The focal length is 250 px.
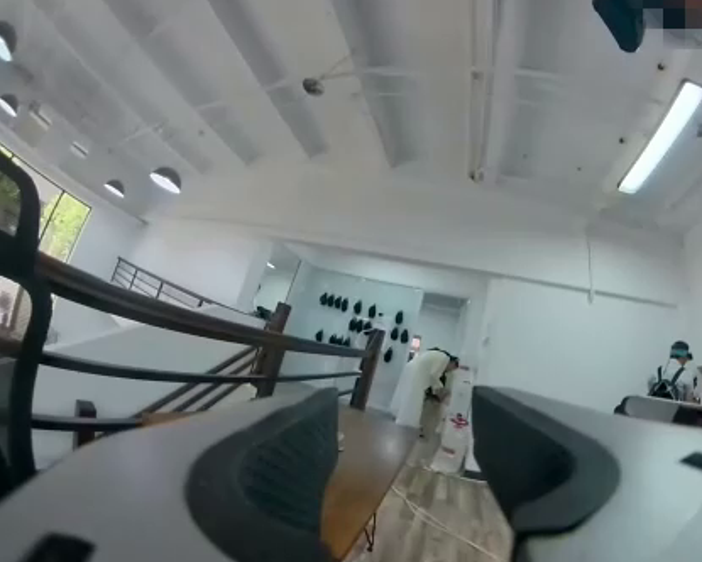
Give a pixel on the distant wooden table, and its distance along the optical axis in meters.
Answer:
(357, 473), 0.653 meters

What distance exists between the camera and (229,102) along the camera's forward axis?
11.174 ft

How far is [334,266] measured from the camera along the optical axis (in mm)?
5448

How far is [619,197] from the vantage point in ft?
6.35

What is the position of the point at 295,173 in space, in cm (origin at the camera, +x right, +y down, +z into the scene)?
(-100.8, -182.8, 422.7)

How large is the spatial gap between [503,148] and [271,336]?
2.98m

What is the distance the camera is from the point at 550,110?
1.70 metres

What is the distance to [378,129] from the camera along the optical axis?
2.86 m

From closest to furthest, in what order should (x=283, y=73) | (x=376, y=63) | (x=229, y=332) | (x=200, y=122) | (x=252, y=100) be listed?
(x=229, y=332) < (x=376, y=63) < (x=283, y=73) < (x=252, y=100) < (x=200, y=122)

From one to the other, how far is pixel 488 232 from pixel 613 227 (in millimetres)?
1697

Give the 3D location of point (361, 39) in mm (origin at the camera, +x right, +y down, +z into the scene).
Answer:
(-24, -2395, 1949)

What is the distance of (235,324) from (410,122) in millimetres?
3017

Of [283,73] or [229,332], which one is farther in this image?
[283,73]

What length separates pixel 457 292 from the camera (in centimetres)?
437.6

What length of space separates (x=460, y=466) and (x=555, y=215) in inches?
122.39

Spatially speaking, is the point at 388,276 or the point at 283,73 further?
the point at 388,276

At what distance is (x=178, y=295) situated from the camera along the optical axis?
4575 mm

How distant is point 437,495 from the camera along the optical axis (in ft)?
5.52
